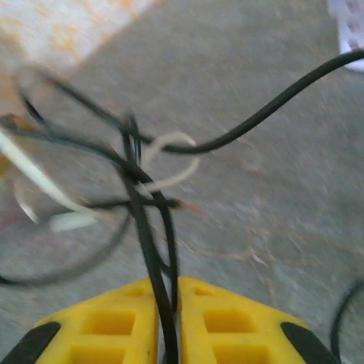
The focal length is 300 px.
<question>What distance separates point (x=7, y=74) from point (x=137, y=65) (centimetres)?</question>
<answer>Around 27.2 centimetres, point to point.</answer>
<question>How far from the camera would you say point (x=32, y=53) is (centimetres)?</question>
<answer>Its depth is about 51.4 centimetres.</answer>
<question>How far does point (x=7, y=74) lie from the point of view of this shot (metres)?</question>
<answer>That's 0.507 metres.</answer>
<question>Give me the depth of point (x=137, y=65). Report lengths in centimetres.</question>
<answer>Roughly 40.3 centimetres.</answer>
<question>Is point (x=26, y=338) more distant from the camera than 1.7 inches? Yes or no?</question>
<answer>yes</answer>
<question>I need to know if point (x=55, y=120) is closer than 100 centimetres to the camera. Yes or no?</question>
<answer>yes</answer>
